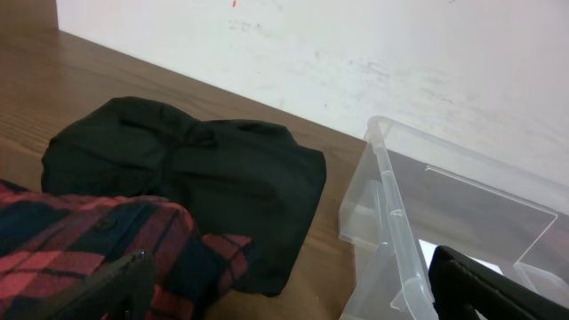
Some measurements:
axial distance tip to the red plaid shirt near (68, 234):
6 cm
the red plaid shirt near (68, 234) offset left or right of the gripper:
13 cm left
the container near (436, 196) forward offset from the gripper tips along the tool axis:
27 cm
hand lateral shift for the container near (436, 196):
21 cm right
